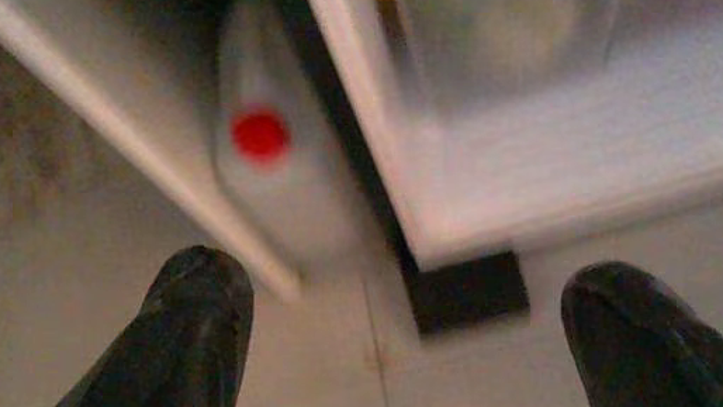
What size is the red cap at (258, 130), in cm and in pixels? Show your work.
True size ≈ 4.1 cm
Endpoints: (248, 110), (274, 162)
Size in pixels = √((274 - 248)² + (162 - 110)²) = 58 px
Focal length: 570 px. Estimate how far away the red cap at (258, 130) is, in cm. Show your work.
Depth = focal length × true size / size in pixels = 570 × 4.1 / 58 = 40.3 cm
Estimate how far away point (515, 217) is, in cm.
51.0
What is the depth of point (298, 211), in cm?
46.1
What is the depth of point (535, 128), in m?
0.533
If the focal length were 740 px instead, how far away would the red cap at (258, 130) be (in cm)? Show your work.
Depth = focal length × true size / size in pixels = 740 × 4.1 / 58 = 52.3 cm
